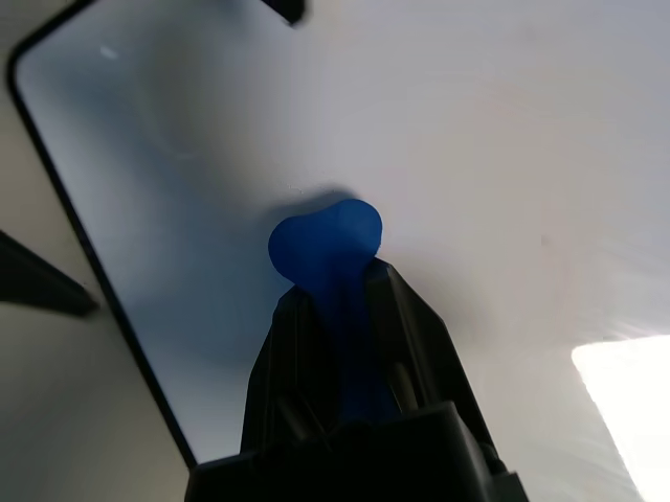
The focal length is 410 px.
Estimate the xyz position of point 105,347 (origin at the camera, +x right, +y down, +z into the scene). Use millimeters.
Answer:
(-99, 43, 181)

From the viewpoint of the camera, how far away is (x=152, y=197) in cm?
16.5

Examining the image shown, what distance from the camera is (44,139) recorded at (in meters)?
0.171

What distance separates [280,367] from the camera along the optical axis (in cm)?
9.8

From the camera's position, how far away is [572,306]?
14.3cm

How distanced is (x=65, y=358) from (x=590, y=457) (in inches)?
8.61

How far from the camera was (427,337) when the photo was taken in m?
0.096

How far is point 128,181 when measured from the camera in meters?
0.166

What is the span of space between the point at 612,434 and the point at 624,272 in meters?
0.061

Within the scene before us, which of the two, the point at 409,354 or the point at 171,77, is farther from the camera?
the point at 171,77

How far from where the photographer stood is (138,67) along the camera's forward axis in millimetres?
157

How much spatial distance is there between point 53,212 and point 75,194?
0.51 inches

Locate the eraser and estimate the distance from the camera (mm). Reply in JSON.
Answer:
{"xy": [324, 246], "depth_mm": 126}

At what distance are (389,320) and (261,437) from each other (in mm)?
39

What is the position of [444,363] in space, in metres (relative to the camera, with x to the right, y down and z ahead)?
(0.025, 0.024, 0.089)

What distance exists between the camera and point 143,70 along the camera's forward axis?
0.157 metres

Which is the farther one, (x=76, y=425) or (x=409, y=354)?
(x=76, y=425)
